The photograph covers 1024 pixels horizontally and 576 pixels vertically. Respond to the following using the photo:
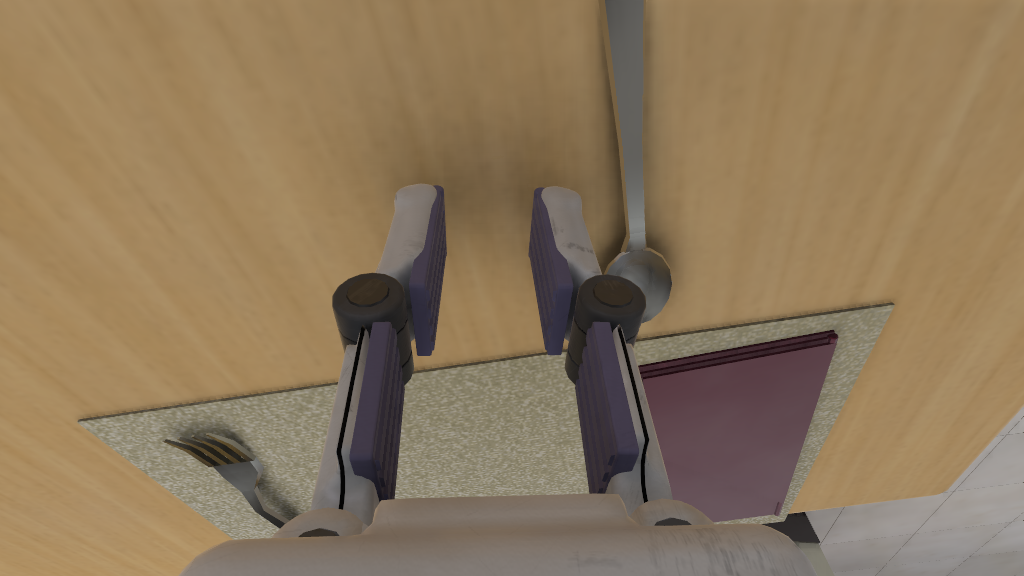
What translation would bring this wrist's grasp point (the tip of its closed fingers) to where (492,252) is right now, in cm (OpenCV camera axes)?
(-0.1, -0.2, 3.6)

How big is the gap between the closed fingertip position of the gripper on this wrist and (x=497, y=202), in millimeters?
29

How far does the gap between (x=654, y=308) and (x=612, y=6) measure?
106 mm

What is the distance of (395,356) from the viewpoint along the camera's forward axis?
3.92 inches

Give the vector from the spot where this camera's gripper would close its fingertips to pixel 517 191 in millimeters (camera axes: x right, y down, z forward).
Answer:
(8, -21, 20)

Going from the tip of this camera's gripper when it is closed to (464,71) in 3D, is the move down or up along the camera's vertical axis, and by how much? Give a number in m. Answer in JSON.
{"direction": "up", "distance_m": 0.048}

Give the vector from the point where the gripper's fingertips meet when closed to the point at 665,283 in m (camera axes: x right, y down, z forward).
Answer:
(0.063, 0.009, 0.042)

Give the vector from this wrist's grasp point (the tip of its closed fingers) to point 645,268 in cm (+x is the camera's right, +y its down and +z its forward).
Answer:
(5.5, 0.3, 4.1)

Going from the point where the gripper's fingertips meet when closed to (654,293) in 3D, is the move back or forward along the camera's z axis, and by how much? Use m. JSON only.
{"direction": "forward", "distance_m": 0.047}

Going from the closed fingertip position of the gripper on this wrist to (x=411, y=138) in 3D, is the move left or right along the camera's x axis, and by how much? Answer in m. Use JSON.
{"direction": "left", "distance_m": 0.023}

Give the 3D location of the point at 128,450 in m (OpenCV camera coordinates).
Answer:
(-0.187, 0.079, 0.237)

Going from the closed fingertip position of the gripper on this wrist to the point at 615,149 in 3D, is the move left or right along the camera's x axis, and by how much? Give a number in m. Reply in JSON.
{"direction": "right", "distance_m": 0.038}

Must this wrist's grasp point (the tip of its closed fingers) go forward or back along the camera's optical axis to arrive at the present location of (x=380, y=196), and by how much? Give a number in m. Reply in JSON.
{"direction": "forward", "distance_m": 0.019}

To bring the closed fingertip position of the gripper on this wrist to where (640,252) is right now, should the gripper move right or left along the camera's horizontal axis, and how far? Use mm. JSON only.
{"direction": "right", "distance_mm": 51}

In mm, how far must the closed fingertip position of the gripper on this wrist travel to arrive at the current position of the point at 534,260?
14

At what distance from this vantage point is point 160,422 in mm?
223

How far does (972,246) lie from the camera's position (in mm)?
182

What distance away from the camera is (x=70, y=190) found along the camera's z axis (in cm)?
14.8
